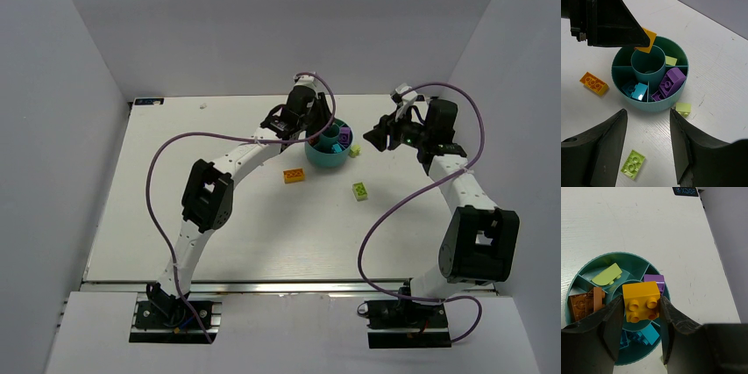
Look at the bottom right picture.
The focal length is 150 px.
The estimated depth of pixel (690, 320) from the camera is 86 millimetres.
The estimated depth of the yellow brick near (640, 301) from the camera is 135 millimetres.
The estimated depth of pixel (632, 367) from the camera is 286 millimetres.
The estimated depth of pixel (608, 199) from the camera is 321 millimetres.
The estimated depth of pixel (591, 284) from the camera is 187 millimetres.
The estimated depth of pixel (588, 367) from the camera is 64 millimetres.
